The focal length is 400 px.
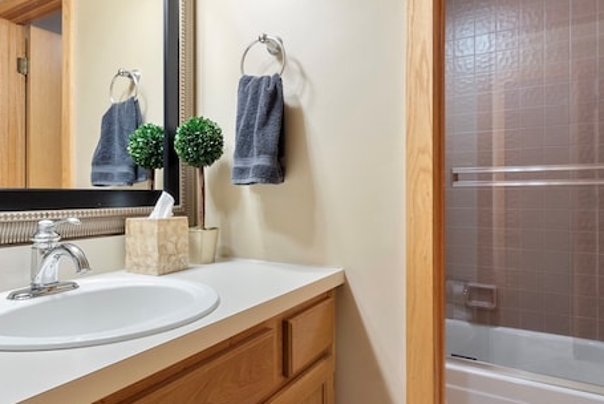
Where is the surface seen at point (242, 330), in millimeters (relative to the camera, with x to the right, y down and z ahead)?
(-112, 233, 719)

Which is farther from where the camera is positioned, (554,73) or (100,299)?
(554,73)

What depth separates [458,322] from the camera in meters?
2.28

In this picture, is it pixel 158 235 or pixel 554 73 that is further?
pixel 554 73

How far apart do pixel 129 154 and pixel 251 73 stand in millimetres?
460

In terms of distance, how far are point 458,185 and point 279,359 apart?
71.5 inches

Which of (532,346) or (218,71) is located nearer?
(218,71)

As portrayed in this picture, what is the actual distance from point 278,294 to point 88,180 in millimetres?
616

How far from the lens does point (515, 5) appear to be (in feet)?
7.37

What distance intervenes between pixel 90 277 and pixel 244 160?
1.73ft

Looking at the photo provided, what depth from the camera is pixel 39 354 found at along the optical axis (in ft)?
1.62

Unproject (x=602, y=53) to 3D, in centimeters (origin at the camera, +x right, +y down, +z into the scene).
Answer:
(145, -73, 211)

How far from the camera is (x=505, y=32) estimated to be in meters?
2.27

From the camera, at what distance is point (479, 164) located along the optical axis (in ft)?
7.67

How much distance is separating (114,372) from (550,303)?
2336 millimetres

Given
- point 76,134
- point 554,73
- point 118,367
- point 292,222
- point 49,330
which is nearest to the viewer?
point 118,367

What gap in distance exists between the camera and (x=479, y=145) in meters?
2.34

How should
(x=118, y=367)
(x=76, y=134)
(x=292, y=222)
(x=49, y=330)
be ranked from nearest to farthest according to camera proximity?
(x=118, y=367) → (x=49, y=330) → (x=76, y=134) → (x=292, y=222)

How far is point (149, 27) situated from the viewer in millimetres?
1216

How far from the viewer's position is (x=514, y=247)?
2.29 metres

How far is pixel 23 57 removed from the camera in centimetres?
87

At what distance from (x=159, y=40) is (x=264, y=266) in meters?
0.80

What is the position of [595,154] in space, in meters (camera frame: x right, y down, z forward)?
(1.44, -0.24, 2.14)
